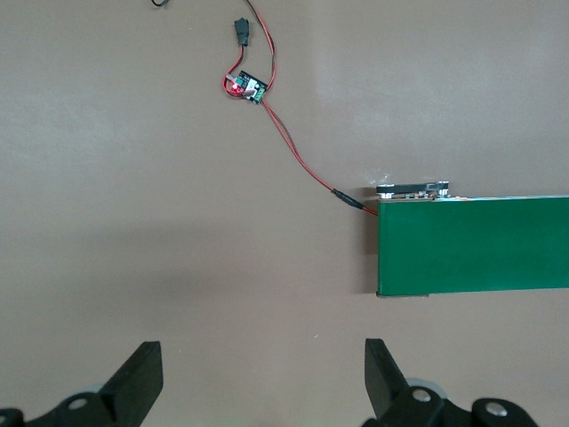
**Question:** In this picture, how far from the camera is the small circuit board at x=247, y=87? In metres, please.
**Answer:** Close to 0.548 m.

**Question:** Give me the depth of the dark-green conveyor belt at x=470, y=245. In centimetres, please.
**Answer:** 53.1 cm, roughly.

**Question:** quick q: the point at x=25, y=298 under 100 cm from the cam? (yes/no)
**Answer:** yes

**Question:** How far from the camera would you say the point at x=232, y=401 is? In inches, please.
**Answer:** 25.7 in.

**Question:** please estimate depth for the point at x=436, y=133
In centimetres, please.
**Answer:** Estimated at 57.3 cm.

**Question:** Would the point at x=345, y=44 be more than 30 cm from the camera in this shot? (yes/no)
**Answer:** yes

